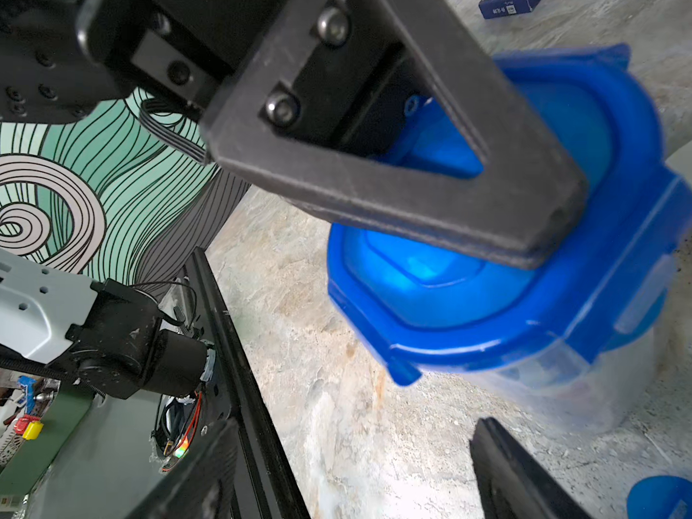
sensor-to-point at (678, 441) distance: 6 inches
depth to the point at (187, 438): 14 inches
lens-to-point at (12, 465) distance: 23 inches
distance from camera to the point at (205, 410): 14 inches
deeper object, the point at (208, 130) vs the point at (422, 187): The point at (208, 130)
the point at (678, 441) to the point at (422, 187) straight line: 7 inches
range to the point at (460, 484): 7 inches
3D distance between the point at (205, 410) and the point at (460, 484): 11 inches
